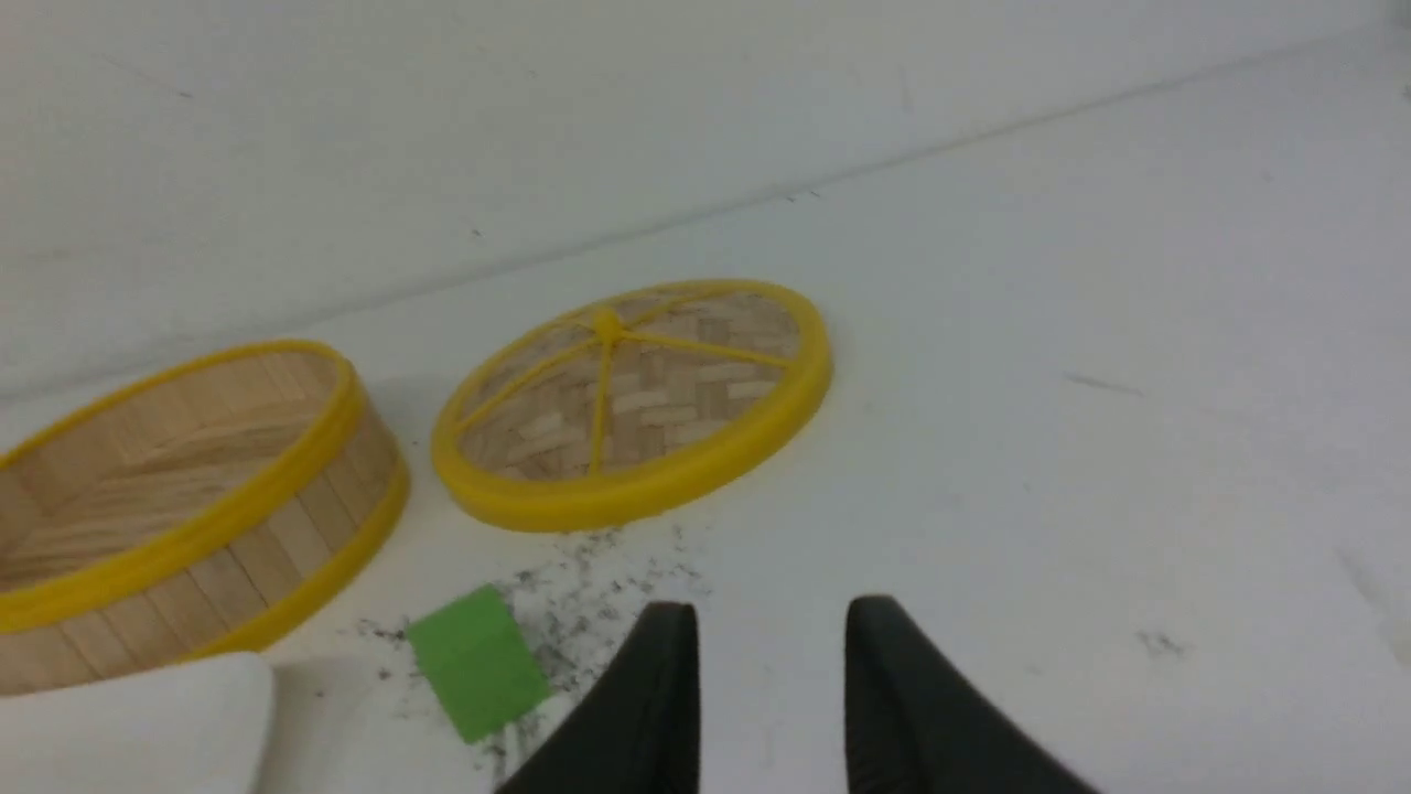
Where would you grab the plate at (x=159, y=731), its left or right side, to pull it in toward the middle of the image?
right
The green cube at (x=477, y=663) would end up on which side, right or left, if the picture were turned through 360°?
left
